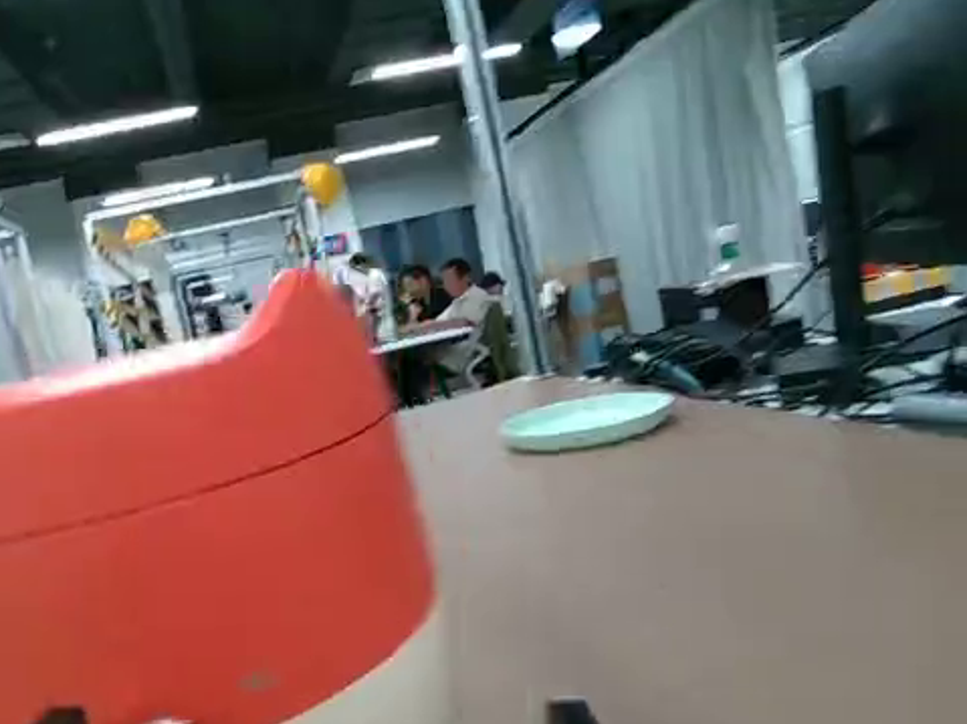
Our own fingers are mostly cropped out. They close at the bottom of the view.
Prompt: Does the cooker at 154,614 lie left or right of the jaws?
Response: Left

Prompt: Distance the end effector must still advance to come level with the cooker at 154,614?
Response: Roughly 1.2 in

